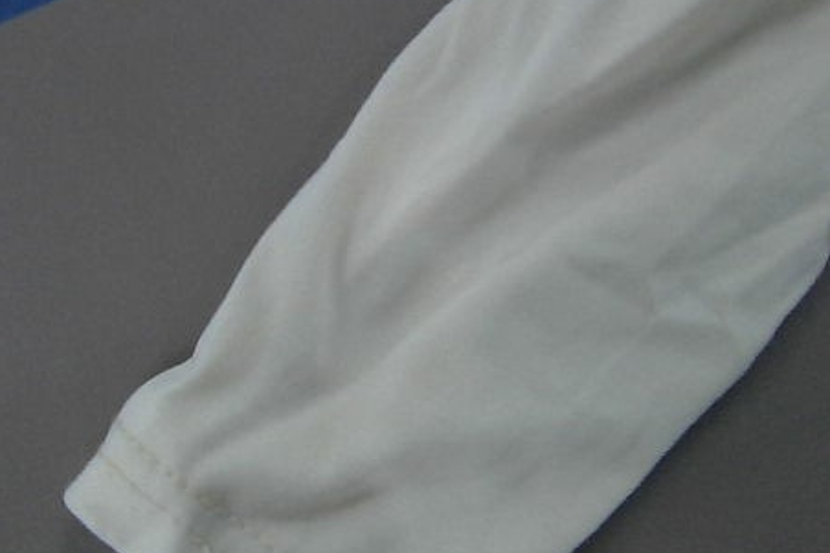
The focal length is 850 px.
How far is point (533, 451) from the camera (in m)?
0.164
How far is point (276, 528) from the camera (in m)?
0.160
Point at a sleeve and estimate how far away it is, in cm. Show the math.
Position in the image: (577, 206)
Edge pixels: (384, 73), (742, 370)
Apparent size = √((742 - 384)² + (370 - 73)²) = 465 px
True size ≈ 9.4 cm
Distance from the camera = focal length × true size / apparent size = 850 × 9.4 / 465 = 17.2 cm
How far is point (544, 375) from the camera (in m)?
0.167
